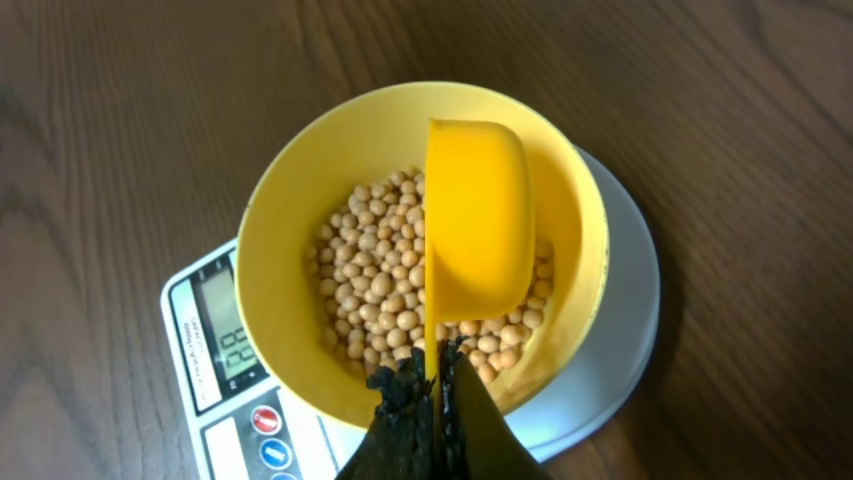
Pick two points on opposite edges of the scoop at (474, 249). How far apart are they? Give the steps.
Physical size ≈ 2.9 cm
Endpoints: (426, 249), (533, 250)
Apparent size = √((533 - 426)² + (250 - 249)²) = 107 px
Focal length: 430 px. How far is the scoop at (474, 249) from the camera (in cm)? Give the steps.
Depth = focal length · physical size / apparent size = 430 · 2.9 / 107 = 11.7 cm
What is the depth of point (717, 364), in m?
0.185
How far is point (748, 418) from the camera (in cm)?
17.6
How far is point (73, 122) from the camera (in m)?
0.298
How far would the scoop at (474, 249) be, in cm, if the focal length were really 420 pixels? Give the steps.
Depth = focal length · physical size / apparent size = 420 · 2.9 / 107 = 11.4 cm
